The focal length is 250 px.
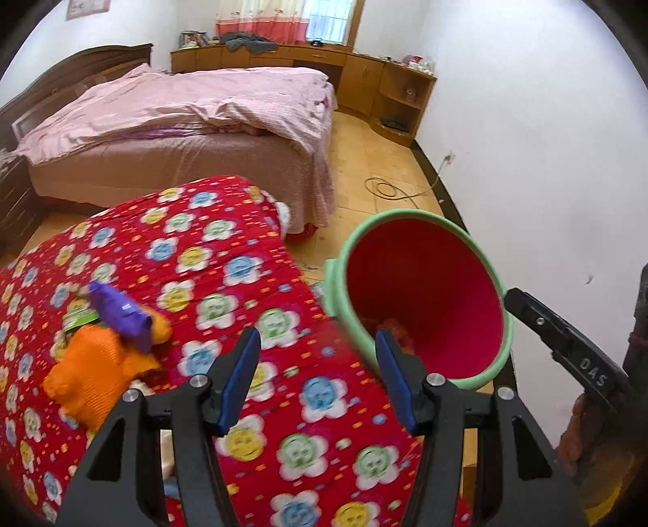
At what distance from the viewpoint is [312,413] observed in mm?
171

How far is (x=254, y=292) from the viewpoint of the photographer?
231mm

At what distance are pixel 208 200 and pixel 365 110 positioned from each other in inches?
109.92

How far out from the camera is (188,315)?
204 mm

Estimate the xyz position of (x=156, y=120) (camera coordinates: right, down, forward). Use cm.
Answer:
(-61.5, -55.2, 65.8)

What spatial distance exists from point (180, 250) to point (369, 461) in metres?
0.280

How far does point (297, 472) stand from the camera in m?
0.137

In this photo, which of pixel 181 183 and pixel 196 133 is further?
pixel 181 183

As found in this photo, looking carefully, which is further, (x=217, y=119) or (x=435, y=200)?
(x=435, y=200)

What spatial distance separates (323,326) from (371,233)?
0.147 meters

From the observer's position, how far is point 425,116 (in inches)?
72.73

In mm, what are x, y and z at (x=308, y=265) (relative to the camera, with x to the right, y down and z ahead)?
(-49, -8, 1001)

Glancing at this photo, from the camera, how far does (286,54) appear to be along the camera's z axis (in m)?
2.075

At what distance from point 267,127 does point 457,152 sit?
1308 mm

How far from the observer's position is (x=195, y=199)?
312mm

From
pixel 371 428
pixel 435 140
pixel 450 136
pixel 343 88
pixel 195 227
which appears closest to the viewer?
pixel 371 428

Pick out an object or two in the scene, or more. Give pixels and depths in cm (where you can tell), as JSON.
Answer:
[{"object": "orange mesh scrap", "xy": [97, 369]}, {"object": "green-rimmed red bin", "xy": [429, 284], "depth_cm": 39.2}, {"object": "purple wrapper", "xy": [120, 310], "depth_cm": 14.8}, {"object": "red flower-print quilt", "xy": [227, 284], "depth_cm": 23.3}]

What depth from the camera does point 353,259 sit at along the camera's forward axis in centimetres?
30.1
